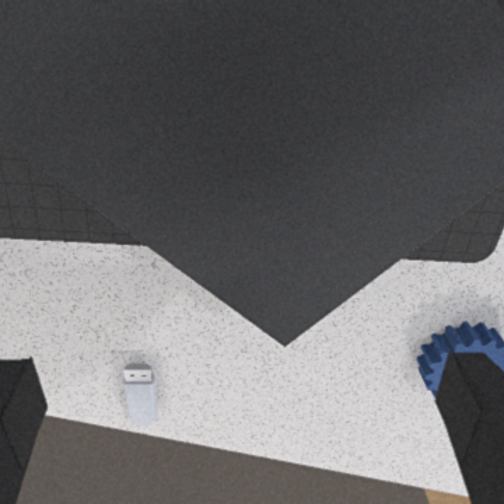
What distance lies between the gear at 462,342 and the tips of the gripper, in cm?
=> 17.3 centimeters
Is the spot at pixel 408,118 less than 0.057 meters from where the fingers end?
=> nope
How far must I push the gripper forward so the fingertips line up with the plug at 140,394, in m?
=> 0.103 meters
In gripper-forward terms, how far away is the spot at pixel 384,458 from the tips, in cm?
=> 11.3 centimeters
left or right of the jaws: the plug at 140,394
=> left
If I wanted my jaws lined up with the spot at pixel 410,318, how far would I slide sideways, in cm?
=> right 8.8 centimeters
